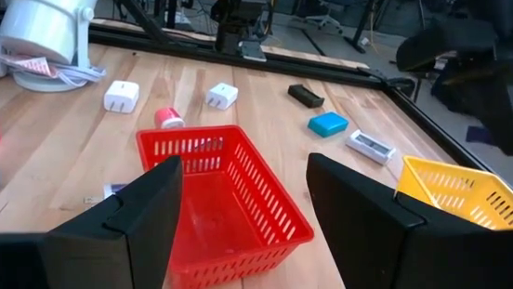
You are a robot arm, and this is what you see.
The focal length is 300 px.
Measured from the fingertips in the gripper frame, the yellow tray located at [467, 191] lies 27.7 centimeters to the right, 14.9 centimeters down and 20.6 centimeters forward.
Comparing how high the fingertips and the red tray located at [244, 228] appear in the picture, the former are higher.
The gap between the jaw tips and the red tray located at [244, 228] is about 19.8 centimeters.
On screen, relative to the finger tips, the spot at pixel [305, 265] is lower.
